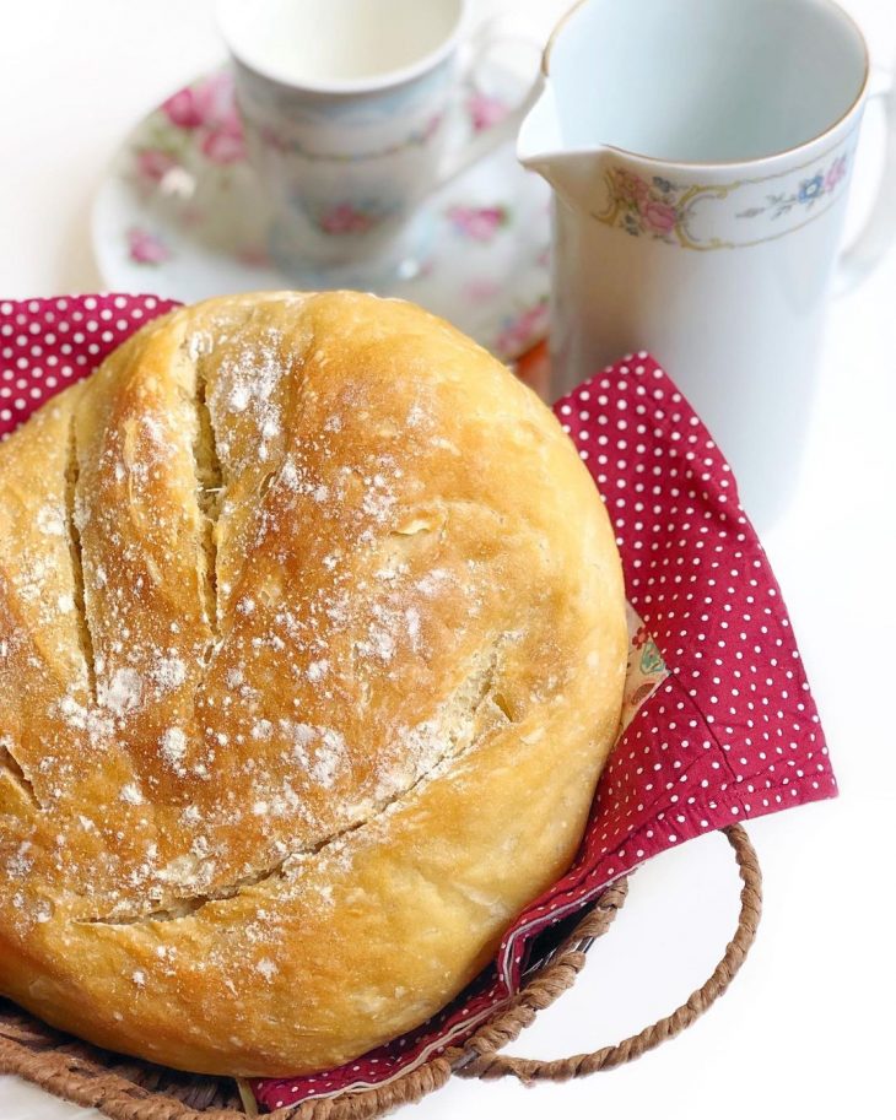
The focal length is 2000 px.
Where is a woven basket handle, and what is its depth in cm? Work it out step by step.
Pixel: (571, 967)
Opposite edges: (460, 1075), (760, 898)
Size in the image = √((760 - 460)² + (1075 - 898)²) = 348 px
Real size ≈ 8.0 cm
Depth = focal length × real size / size in the image = 2000 × 8.0 / 348 = 46.0 cm
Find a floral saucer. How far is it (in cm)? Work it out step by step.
Pixel: (228, 221)
Opposite edges: (100, 191), (545, 247)
Size in the image = √((545 - 100)² + (247 - 191)²) = 449 px
Real size ≈ 14.9 cm
Depth = focal length × real size / size in the image = 2000 × 14.9 / 449 = 66.4 cm
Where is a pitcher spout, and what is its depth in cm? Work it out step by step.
Pixel: (557, 151)
Opposite edges: (533, 104), (587, 205)
Size in the image = √((587 - 533)² + (205 - 104)²) = 115 px
Real size ≈ 2.9 cm
Depth = focal length × real size / size in the image = 2000 × 2.9 / 115 = 50.4 cm
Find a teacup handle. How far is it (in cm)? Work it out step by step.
Pixel: (468, 79)
Opposite edges: (437, 189), (511, 16)
Size in the image = √((511 - 437)² + (189 - 16)²) = 188 px
Real size ≈ 6.1 cm
Depth = focal length × real size / size in the image = 2000 × 6.1 / 188 = 64.9 cm
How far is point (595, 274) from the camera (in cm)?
53.2
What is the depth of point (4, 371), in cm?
56.0
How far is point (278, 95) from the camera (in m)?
0.592
